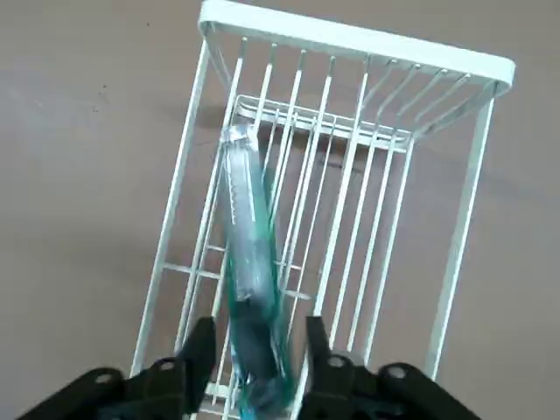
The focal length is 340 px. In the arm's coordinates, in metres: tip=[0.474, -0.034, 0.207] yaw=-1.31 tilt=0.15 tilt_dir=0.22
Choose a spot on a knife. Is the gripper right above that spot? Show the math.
Knife: pixel (249, 263)
Where the gripper would land: (264, 317)
Gap right in the image ≈ -0.008 m
Gap up in the image ≈ 0.028 m
Image right, in the arm's axes = (cos(yaw), sin(yaw)) = (cos(-1.31), sin(-1.31)) = (0.258, -0.966)
Image up, in the arm's axes = (-sin(yaw), cos(yaw)) = (0.966, 0.258)
Move = gap right · image right + gap up · image up = -0.008 · (0.258, -0.966) + 0.028 · (0.966, 0.258) = (0.025, 0.015) m
New position = tip + move = (0.474, -0.034) + (0.025, 0.015) = (0.499, -0.019) m
Distance to move = √(0.025² + 0.015²) = 0.029 m
Lined up (within 0.02 m)? 0.029 ≥ 0.02, so no
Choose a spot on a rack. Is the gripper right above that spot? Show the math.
Rack: pixel (350, 39)
Where the gripper would land: (264, 317)
Gap right in the image ≈ 0.046 m
Gap up in the image ≈ 0.147 m
Image right, in the arm's axes = (cos(yaw), sin(yaw)) = (cos(-1.31), sin(-1.31)) = (0.258, -0.966)
Image up, in the arm's axes = (-sin(yaw), cos(yaw)) = (0.966, 0.258)
Move = gap right · image right + gap up · image up = 0.046 · (0.258, -0.966) + 0.147 · (0.966, 0.258) = (0.154, -0.007) m
New position = tip + move = (0.474, -0.034) + (0.154, -0.007) = (0.628, -0.041) m
Distance to move = √(0.154² + (-0.007)²) = 0.154 m
Lined up (within 0.02 m)? 0.154 ≥ 0.02, so no
